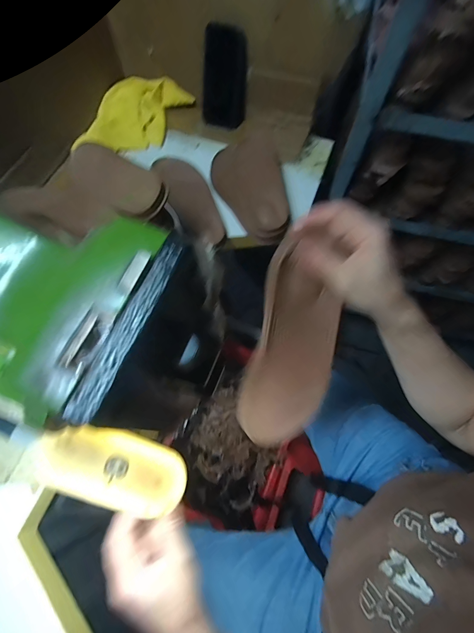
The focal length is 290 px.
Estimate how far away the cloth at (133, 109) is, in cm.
65.0
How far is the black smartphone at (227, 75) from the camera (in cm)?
60.9
